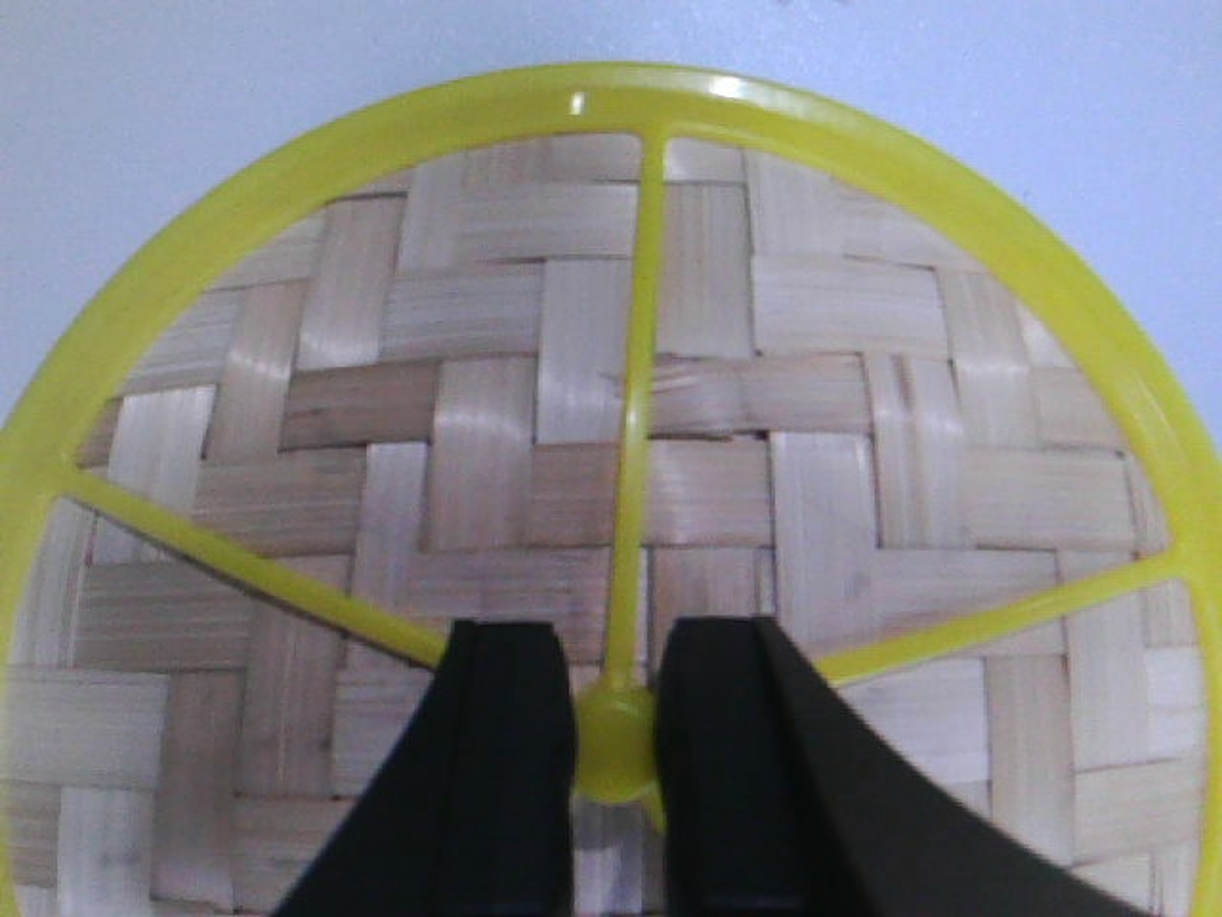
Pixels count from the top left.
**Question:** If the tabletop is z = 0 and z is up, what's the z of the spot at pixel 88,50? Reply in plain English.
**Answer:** It's 0.0 cm up.

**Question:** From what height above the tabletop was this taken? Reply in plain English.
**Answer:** The camera is at 29.3 cm.

